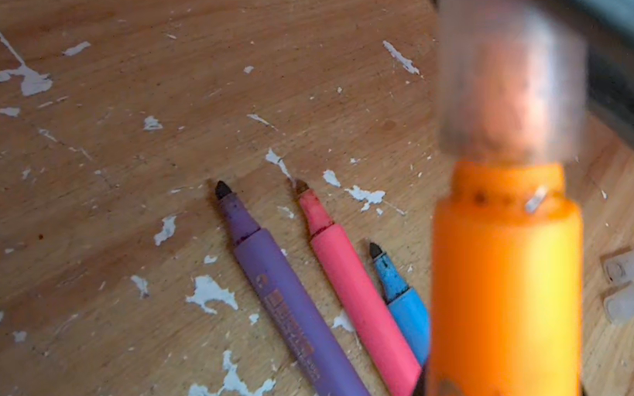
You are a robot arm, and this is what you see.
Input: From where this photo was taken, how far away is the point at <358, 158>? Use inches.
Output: It's 11.1 inches away.
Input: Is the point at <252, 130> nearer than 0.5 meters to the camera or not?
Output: yes
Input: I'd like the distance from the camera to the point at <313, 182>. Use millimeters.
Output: I'd say 271 millimeters.
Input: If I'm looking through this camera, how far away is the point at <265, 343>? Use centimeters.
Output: 24.0 centimeters, roughly.
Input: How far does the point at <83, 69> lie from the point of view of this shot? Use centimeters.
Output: I'd say 25.6 centimeters.
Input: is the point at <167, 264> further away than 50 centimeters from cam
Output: no
